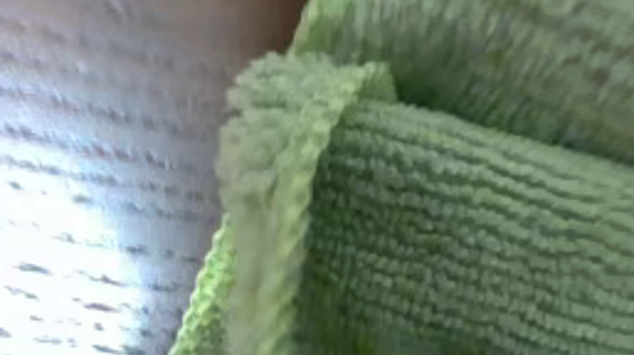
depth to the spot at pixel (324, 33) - 9.7 centimetres
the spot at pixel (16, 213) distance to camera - 10.9 centimetres
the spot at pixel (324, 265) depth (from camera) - 9.2 centimetres
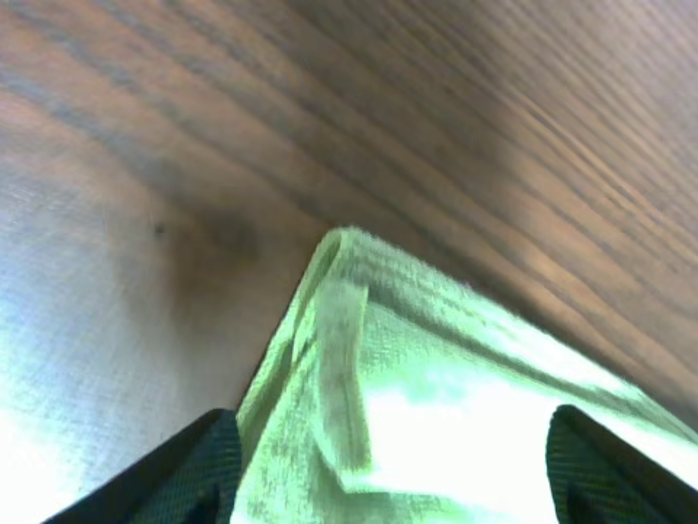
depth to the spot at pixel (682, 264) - 22.2 centimetres
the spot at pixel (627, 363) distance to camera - 21.5 centimetres
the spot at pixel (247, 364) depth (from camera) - 14.4 centimetres
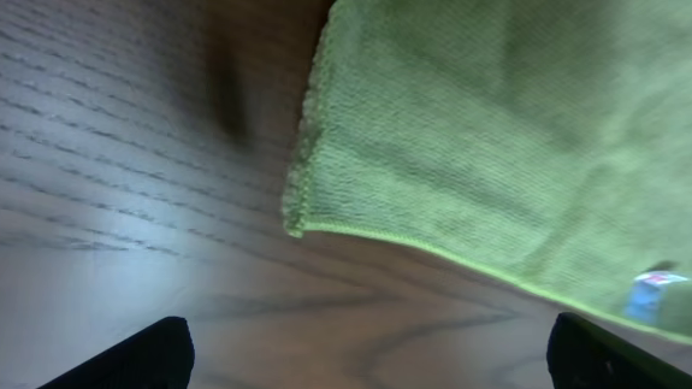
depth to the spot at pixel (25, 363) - 15.3 centimetres
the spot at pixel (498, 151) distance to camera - 16.3 centimetres
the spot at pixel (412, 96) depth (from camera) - 14.3 centimetres
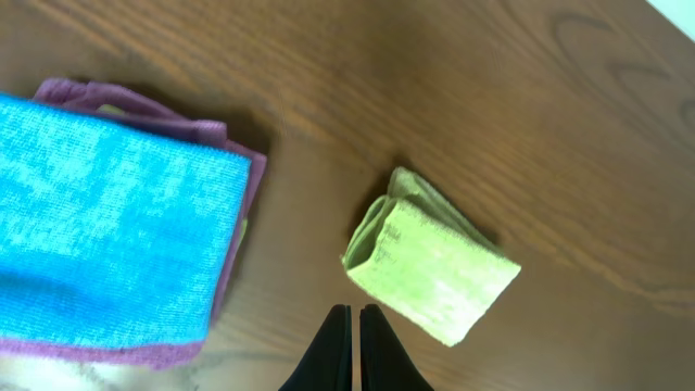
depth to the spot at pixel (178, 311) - 21.4 centimetres
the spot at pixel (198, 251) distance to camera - 21.3 centimetres
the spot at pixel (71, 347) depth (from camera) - 20.7 centimetres
